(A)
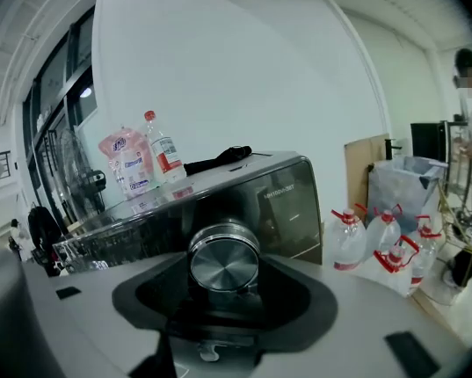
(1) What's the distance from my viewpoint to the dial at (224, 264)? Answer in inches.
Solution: 3.8
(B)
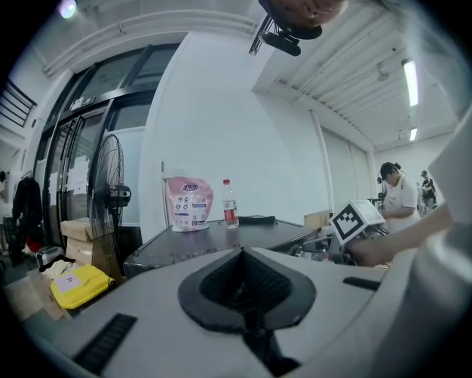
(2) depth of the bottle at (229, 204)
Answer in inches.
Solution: 19.7
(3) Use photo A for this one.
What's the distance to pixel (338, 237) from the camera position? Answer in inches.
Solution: 27.0
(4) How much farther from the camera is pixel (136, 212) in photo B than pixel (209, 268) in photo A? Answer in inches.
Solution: 35.3
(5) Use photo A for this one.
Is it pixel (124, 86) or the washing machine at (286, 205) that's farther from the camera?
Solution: pixel (124, 86)
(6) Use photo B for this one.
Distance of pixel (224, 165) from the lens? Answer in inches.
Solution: 40.9
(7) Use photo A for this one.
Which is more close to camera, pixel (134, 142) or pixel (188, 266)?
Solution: pixel (188, 266)
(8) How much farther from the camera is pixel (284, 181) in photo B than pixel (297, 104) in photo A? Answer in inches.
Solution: 17.8
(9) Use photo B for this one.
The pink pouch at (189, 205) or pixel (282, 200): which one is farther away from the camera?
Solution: pixel (282, 200)
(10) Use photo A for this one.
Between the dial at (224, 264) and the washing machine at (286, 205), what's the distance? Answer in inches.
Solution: 2.8
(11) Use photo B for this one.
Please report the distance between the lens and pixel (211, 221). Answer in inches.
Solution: 26.9
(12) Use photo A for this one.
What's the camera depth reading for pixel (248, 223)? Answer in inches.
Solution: 4.4
